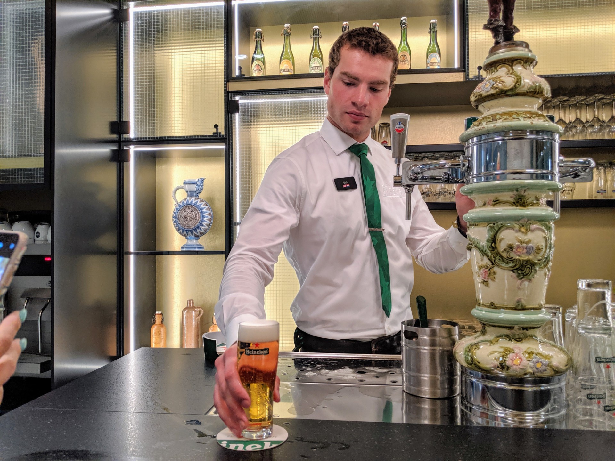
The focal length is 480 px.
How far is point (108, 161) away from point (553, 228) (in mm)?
2600

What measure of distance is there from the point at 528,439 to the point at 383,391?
0.98ft

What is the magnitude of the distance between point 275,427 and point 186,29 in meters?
2.72

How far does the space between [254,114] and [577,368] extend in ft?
7.63

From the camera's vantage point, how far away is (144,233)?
301cm

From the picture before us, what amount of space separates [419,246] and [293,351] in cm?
77

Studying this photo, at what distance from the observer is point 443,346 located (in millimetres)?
804

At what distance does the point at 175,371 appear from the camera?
3.46ft

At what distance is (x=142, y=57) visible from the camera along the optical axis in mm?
2871

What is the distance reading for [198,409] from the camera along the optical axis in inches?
30.6

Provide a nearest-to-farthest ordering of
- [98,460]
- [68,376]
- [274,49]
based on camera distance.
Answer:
[98,460] < [68,376] < [274,49]

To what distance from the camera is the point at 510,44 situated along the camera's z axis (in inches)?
28.7

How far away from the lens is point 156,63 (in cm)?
288

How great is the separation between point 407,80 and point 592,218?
1402 millimetres

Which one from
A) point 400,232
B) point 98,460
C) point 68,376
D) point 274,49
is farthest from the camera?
point 274,49

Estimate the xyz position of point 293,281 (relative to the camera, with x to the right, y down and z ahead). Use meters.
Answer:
(-0.08, 0.30, 2.74)

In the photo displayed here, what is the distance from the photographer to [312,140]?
1.77 m

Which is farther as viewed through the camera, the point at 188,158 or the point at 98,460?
the point at 188,158

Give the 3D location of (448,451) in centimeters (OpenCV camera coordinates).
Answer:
(17, 27, 57)

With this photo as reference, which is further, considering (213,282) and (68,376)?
(213,282)

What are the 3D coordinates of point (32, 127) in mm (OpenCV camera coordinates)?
(-1434, -539, 2484)

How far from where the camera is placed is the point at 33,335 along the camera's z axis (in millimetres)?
2537
